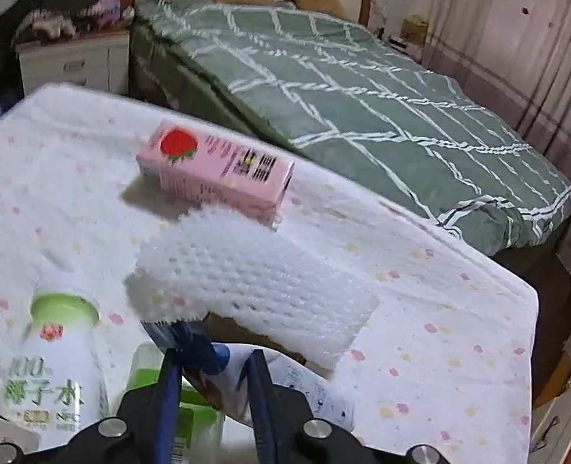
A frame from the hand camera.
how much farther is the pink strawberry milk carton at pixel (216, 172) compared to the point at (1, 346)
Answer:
4.4 inches
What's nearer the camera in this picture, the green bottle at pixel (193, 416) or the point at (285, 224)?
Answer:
the green bottle at pixel (193, 416)
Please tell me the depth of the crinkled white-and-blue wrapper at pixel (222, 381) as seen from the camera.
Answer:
4.4 inches
